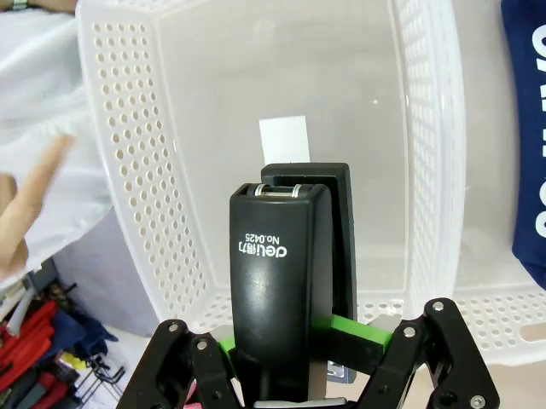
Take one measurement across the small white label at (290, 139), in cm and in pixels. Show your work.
Physical size ≈ 3.5 cm
Edge pixels: (261, 143), (307, 138)
Size in pixels = √((307 - 261)² + (143 - 138)²) = 46 px
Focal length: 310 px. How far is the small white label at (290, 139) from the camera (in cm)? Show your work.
Distance = focal length · physical size / size in pixels = 310 · 3.5 / 46 = 23.6 cm
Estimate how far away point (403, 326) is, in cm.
10.1
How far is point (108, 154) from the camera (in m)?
0.19
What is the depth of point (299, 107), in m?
0.21
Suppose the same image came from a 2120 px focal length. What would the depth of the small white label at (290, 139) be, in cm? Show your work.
Distance = focal length · physical size / size in pixels = 2120 · 3.5 / 46 = 161.3 cm
